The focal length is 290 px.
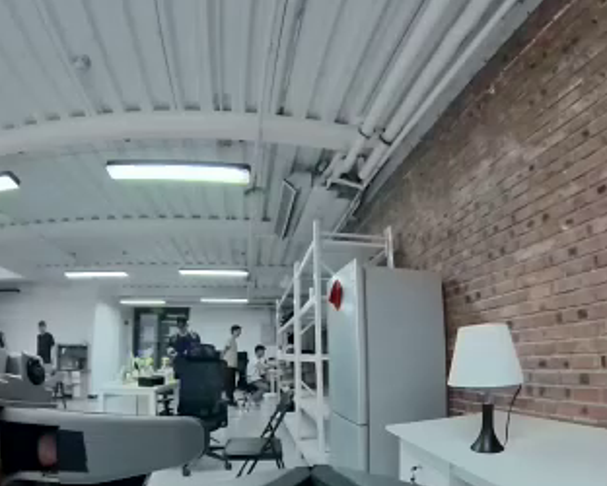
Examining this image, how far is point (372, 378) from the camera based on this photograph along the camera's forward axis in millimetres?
1298

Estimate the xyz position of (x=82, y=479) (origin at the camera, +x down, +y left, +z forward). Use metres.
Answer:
(0.097, 0.102, 0.084)

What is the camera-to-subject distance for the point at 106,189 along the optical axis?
3248mm

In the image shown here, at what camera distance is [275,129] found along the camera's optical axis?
2.391 m

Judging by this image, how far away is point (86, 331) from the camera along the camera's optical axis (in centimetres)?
429.6

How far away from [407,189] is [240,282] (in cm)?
335.3

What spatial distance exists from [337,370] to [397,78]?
170.9 centimetres

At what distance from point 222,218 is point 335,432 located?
3332 mm

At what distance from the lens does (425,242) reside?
1937 mm

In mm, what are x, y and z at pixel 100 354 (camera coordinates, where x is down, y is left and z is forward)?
(1702, 3492, 4167)

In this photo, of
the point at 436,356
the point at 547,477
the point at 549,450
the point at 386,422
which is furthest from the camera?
the point at 436,356

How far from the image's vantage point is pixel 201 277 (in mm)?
4789

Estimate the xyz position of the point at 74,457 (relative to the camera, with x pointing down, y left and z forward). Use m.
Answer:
(0.086, 0.104, 0.087)

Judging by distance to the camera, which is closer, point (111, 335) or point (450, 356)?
point (450, 356)

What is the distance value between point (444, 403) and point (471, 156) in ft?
4.540

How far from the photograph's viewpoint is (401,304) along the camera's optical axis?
1.474m

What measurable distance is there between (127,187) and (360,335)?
3237mm

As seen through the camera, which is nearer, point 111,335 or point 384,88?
point 384,88

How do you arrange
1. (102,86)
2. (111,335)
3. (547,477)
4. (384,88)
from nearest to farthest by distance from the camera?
(547,477) < (384,88) < (102,86) < (111,335)

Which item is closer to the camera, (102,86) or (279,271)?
(102,86)

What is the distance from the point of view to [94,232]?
12.637 feet

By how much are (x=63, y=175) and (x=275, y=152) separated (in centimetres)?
237.3

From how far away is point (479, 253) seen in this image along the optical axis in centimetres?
140.6
